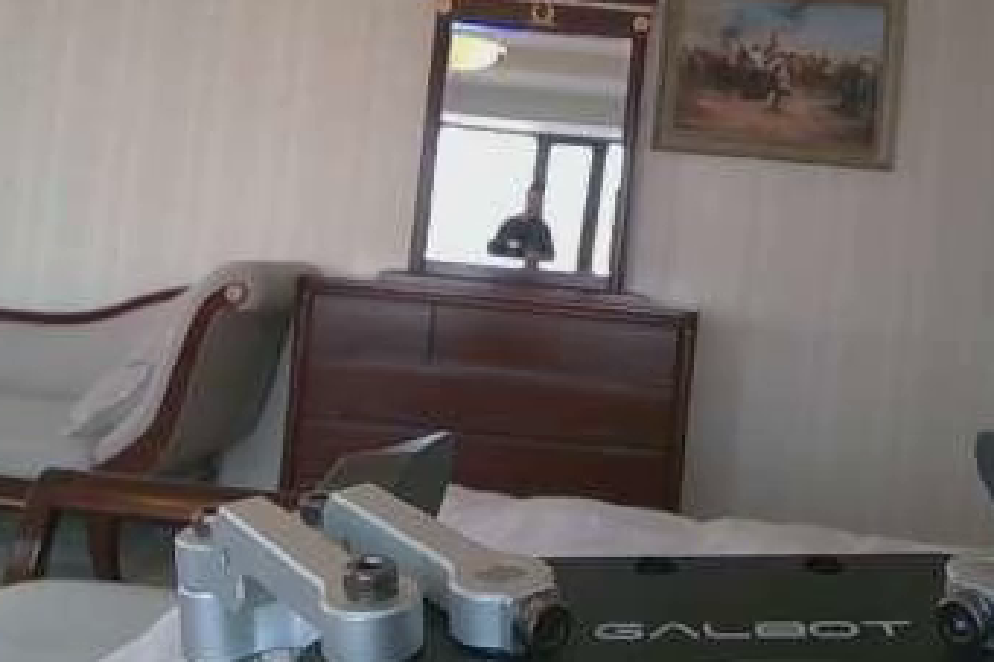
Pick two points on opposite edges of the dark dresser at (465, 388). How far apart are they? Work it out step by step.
Actual span ~ 111.4 cm
Endpoints: (293, 379), (686, 401)
Apparent span = sqrt((686 - 293)**2 + (401 - 379)**2) = 394 px
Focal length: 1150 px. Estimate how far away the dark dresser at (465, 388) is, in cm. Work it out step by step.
Depth = focal length * actual span / apparent span = 1150 * 111.4 / 394 = 325.2 cm
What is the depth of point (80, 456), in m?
3.004
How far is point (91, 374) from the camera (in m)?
3.566
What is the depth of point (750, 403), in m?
3.708
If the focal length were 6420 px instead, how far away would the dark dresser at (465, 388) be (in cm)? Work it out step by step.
Depth = focal length * actual span / apparent span = 6420 * 111.4 / 394 = 1815.2 cm
